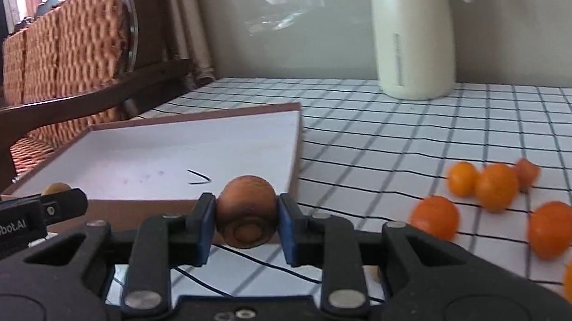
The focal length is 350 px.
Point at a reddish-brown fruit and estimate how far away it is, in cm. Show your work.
Position in the image: (246, 210)
Edge pixels: (246, 175), (246, 248)
Span in the image = 248 - 175 = 73 px
Actual span ≈ 2.8 cm
Distance = focal length · actual span / span in the image = 350 · 2.8 / 73 = 13.4 cm
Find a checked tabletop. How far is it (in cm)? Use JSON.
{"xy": [394, 129], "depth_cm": 41.6}
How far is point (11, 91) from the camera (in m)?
1.609
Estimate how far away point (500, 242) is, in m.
0.195
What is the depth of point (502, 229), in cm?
20.6
